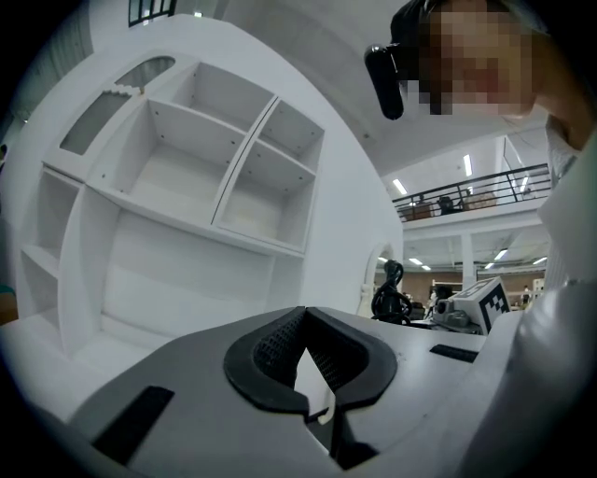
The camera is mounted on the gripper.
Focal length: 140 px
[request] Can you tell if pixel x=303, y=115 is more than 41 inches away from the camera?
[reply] no
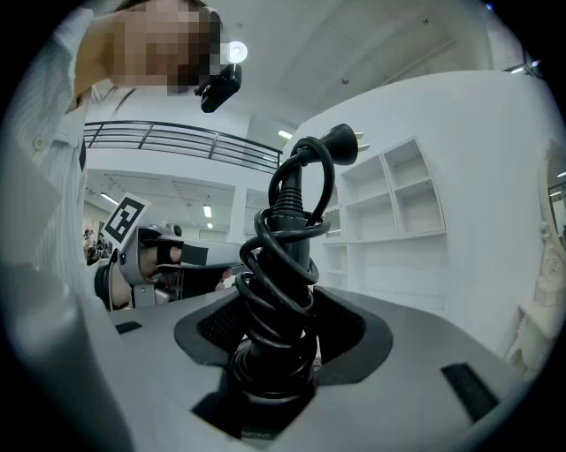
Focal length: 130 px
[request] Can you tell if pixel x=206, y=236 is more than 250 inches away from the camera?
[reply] no
